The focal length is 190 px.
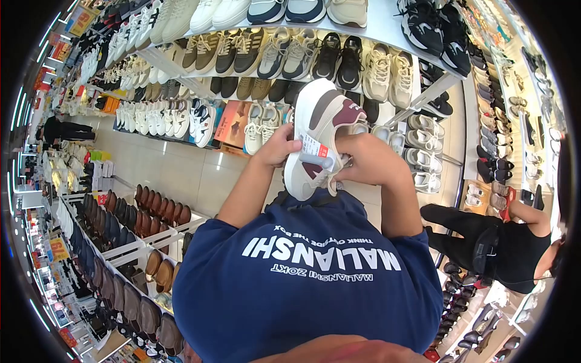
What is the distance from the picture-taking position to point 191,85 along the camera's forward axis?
94.1cm

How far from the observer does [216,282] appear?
0.662 feet

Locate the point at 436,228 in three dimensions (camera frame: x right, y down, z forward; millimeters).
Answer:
(1594, 530, 1487)

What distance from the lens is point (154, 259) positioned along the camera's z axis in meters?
0.73

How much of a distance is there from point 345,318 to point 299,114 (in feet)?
0.99

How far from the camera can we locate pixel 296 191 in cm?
40.2

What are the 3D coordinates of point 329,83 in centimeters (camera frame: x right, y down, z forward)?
(7.0, -16.3, 28.1)

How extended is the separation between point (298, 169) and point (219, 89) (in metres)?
1.00

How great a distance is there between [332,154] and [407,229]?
0.22 m

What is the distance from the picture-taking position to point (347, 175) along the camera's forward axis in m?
0.31

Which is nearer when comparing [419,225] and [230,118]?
[419,225]

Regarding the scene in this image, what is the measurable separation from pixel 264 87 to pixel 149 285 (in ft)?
4.85

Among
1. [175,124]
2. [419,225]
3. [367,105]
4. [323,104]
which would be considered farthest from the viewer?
[175,124]

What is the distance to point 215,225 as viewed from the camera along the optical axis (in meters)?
0.39

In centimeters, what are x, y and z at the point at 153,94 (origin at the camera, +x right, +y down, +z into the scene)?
(-113.2, -71.8, 114.0)

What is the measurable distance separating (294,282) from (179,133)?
1244 mm

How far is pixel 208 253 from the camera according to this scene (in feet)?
0.88

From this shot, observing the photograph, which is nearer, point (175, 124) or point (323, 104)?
point (323, 104)

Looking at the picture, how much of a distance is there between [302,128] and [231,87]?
98.1 centimetres

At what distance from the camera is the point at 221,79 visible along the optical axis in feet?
3.37

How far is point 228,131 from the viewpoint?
114.7 centimetres

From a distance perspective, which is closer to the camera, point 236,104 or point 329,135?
point 329,135

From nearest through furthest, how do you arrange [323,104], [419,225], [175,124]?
[323,104] < [419,225] < [175,124]
